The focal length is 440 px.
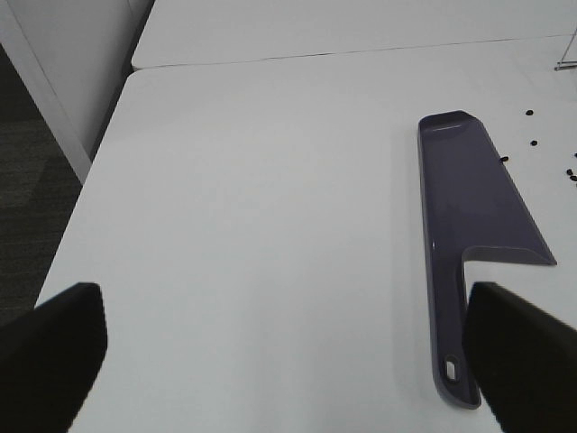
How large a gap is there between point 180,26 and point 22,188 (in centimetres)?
100.0

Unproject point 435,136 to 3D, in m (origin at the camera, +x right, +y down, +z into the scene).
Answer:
(0.177, -0.072, 0.531)

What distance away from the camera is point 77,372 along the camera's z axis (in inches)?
4.13

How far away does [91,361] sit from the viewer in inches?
4.40

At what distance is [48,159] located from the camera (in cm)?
152.2

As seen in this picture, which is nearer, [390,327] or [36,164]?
[390,327]

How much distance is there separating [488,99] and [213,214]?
1.236 ft

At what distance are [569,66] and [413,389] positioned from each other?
0.496 m

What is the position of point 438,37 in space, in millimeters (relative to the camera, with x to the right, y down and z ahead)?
(227, -238, 670)

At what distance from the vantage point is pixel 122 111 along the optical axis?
0.609 metres

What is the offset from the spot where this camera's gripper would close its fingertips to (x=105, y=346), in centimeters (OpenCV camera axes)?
(-4.9, 0.9, 0.0)

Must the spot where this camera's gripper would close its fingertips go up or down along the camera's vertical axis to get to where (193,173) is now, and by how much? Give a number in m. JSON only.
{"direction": "up", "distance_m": 0.059}

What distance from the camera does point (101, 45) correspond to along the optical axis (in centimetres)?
63.7

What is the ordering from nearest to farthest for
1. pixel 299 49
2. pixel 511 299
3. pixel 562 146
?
pixel 511 299 < pixel 562 146 < pixel 299 49

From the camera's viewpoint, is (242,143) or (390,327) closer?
(390,327)

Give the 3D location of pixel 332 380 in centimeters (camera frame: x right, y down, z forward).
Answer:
(3.7, 14.9, 36.3)

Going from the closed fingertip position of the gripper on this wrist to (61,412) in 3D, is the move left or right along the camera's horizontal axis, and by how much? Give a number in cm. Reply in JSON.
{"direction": "left", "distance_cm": 5.0}

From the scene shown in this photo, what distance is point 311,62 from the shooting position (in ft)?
2.140

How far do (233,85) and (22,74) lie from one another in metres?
0.258

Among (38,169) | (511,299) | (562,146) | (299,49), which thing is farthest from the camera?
(38,169)

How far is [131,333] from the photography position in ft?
1.317

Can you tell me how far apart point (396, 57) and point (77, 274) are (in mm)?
501

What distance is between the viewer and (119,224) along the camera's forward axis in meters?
0.484

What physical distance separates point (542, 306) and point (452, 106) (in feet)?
0.900

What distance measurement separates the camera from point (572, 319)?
0.382 metres

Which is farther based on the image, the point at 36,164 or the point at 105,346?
the point at 36,164

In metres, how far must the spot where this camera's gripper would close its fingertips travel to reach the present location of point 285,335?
0.284
